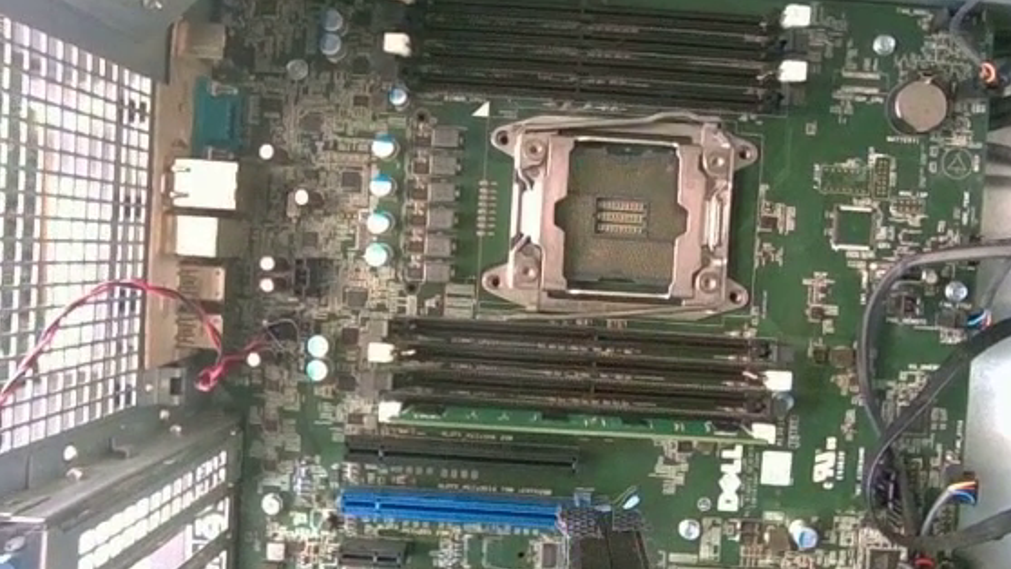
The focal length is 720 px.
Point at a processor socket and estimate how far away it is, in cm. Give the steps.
Pixel: (618, 198)
Edge pixels: (510, 211), (728, 214)
Size in pixels = √((728 − 510)² + (214 − 211)²) = 218 px
Physical size ≈ 8.4 cm
Distance = focal length × physical size / size in pixels = 720 × 8.4 / 218 = 27.7 cm
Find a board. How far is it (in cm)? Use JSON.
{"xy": [845, 192], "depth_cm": 28.2}
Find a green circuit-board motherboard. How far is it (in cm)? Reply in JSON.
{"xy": [575, 225], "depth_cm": 27.8}
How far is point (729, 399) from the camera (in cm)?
27.7
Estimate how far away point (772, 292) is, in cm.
28.2
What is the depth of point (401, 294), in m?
0.281
